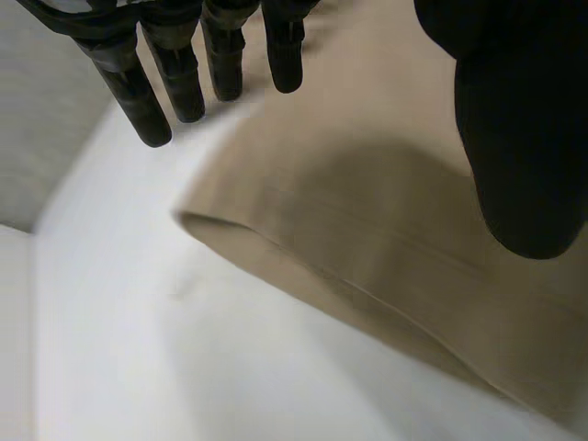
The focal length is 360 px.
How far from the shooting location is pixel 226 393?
0.754ft

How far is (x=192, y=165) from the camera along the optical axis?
372mm

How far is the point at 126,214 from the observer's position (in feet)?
1.45

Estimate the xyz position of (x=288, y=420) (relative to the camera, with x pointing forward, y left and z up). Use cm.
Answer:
(19.7, 0.3, -10.8)

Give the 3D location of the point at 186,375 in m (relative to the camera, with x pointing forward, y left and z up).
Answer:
(0.259, 0.078, -0.110)

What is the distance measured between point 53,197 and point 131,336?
0.55 meters

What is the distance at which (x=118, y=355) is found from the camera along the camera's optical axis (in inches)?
12.94

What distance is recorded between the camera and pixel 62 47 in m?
0.63

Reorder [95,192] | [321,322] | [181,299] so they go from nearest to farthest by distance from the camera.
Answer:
[321,322] < [181,299] < [95,192]

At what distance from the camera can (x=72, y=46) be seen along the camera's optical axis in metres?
0.64

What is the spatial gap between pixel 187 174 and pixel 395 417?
29.4 centimetres

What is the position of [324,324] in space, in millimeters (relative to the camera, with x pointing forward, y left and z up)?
(205, -17, -58)

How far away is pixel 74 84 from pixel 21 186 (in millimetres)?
227

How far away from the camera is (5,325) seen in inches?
19.44

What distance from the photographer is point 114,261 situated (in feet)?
1.35

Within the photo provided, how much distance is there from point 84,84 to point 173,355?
2.036ft

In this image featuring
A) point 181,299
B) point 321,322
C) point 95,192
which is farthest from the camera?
point 95,192

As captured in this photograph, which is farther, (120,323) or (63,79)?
(63,79)

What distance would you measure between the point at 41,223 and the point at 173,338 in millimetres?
592

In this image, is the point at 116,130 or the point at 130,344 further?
the point at 116,130

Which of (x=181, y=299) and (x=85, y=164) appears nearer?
(x=181, y=299)

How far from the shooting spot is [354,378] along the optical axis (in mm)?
185

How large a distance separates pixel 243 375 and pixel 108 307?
0.730 feet
